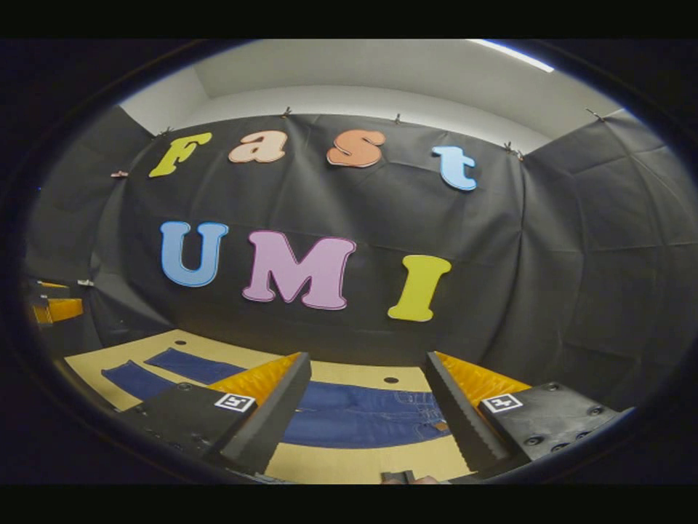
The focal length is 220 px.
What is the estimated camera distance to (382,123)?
0.702m

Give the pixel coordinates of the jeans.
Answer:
[366,426]

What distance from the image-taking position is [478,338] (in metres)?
0.745

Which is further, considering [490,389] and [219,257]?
[219,257]

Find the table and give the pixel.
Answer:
(366, 462)

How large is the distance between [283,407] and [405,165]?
0.813 metres

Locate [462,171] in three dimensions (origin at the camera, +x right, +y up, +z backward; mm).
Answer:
(425, 413, -697)

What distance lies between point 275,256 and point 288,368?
644 millimetres

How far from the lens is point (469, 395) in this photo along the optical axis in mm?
71

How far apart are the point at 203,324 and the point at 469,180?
127.6cm

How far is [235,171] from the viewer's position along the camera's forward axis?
0.711 meters

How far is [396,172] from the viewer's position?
699mm

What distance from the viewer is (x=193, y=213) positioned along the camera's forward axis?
0.667 metres

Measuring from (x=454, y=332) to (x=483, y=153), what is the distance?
875mm

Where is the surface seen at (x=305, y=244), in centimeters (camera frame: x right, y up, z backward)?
(-14.3, 6.8, -71.6)

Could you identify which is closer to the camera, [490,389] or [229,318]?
[490,389]

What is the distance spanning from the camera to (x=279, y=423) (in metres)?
0.068

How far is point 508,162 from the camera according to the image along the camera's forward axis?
2.228ft
